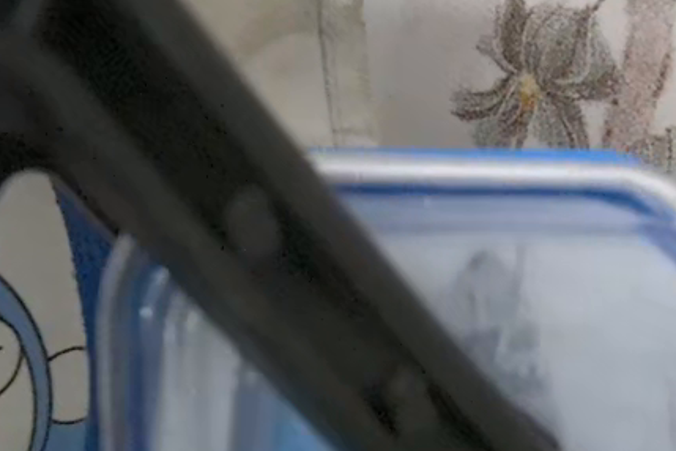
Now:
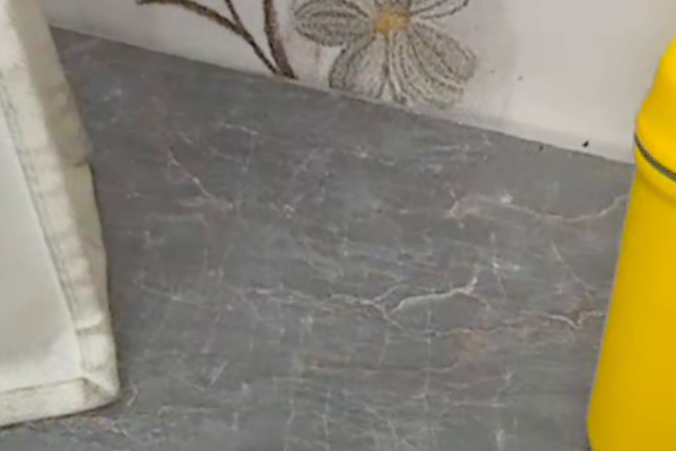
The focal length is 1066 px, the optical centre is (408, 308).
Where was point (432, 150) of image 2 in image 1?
out of view
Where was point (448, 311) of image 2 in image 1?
out of view
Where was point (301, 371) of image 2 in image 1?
out of view
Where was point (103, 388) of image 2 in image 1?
out of view
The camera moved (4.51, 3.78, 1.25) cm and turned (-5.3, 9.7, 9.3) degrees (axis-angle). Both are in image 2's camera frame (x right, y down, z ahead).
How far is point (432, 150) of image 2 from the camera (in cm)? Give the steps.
Same point in image 1: out of view, so can't triangulate
Depth ≈ 52.7 cm
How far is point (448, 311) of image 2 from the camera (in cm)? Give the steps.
Same point in image 1: out of view, so can't triangulate
Depth ≈ 44.6 cm
